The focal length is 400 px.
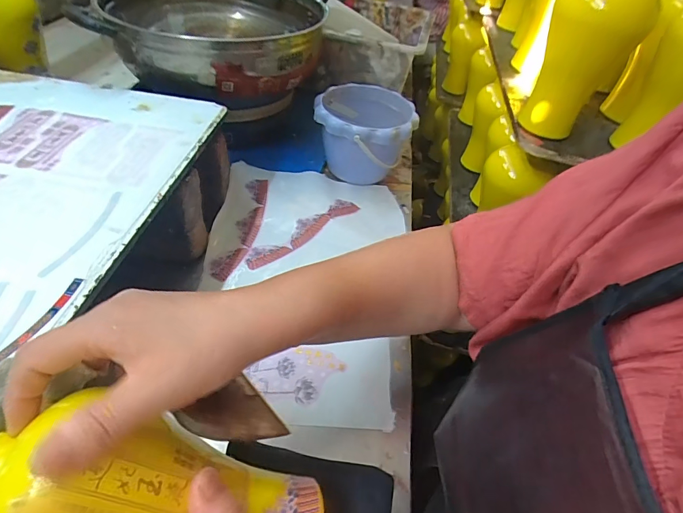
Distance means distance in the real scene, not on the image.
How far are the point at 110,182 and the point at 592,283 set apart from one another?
16.39 inches

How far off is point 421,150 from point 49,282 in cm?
132.5

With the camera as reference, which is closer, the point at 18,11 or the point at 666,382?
the point at 666,382

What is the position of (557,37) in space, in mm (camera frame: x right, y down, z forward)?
(247, -251, 455)

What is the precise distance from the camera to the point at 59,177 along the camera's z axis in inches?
15.24

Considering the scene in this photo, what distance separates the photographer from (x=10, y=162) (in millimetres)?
397

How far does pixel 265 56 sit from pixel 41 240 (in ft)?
1.182

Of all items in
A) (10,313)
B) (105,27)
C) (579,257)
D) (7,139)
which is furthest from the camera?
(105,27)

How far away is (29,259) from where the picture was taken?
320 millimetres

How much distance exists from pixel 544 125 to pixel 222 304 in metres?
0.464

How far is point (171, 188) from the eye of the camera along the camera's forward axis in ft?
1.312

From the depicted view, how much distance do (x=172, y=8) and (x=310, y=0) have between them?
0.853 ft

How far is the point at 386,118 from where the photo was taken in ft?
2.173

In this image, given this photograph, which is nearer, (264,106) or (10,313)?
(10,313)

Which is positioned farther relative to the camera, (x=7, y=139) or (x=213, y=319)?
(x=7, y=139)

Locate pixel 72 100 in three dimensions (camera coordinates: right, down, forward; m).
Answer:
(-0.337, -0.195, 0.499)

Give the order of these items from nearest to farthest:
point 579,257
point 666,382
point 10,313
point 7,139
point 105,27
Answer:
point 666,382, point 579,257, point 10,313, point 7,139, point 105,27

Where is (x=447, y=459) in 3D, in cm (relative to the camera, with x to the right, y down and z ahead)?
(7.5, 14.3, 28.2)

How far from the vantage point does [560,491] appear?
19.2 cm

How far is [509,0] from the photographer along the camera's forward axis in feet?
2.572

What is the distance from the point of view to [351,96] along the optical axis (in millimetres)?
669

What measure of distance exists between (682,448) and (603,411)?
0.112 ft

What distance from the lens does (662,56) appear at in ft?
1.446
